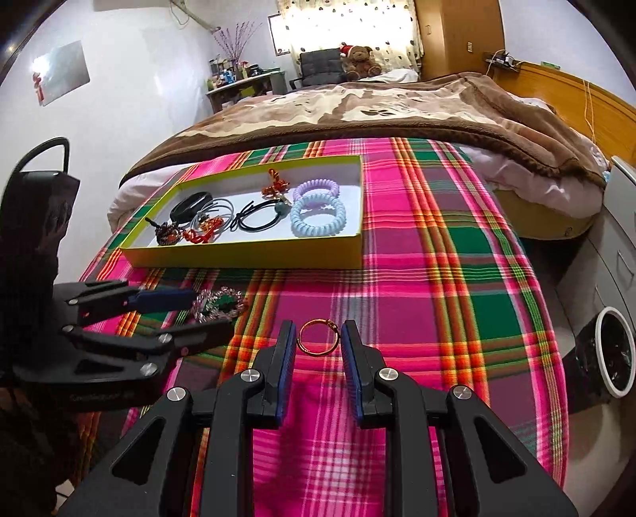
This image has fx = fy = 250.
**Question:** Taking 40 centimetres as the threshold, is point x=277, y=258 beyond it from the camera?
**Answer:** Nope

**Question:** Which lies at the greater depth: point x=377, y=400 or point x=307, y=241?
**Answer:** Point x=307, y=241

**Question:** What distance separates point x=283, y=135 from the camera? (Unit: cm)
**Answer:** 53.0 centimetres

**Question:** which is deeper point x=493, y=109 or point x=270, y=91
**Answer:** Point x=270, y=91

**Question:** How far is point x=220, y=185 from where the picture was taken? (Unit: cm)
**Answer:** 31.5 centimetres

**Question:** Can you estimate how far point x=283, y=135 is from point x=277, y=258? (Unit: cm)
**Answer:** 46.3 centimetres

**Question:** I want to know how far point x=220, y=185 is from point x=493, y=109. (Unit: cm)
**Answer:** 127.3 centimetres

